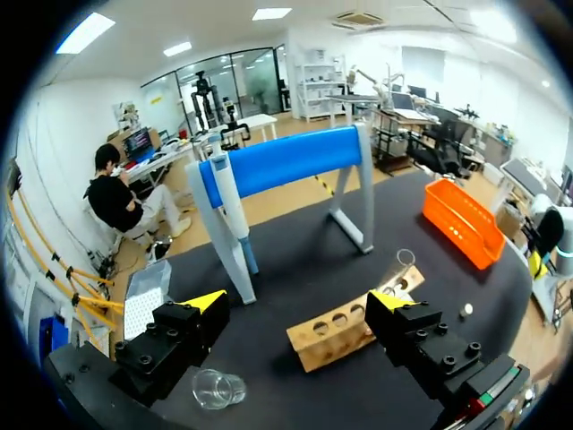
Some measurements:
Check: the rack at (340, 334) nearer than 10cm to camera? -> No.
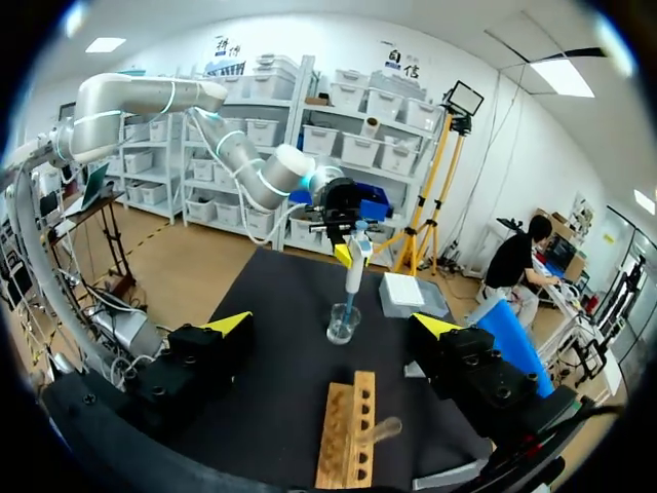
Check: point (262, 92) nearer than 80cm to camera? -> No.
